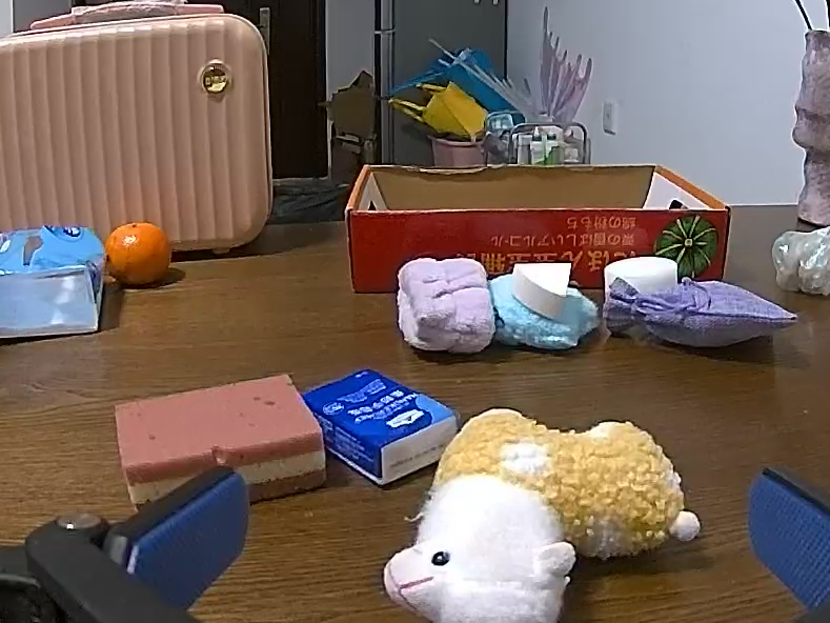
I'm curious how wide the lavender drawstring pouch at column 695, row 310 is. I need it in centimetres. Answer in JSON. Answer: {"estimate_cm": 4.6}
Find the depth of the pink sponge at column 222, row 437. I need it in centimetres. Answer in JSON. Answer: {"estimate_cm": 35.3}
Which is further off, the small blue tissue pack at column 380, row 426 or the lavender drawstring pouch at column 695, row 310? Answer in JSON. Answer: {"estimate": "lavender drawstring pouch"}
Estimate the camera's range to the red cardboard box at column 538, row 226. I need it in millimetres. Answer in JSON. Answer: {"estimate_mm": 647}
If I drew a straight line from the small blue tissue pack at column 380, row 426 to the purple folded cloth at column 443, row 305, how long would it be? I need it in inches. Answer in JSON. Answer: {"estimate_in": 5.6}
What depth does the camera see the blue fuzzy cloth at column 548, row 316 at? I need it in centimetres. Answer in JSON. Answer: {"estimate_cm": 52.5}
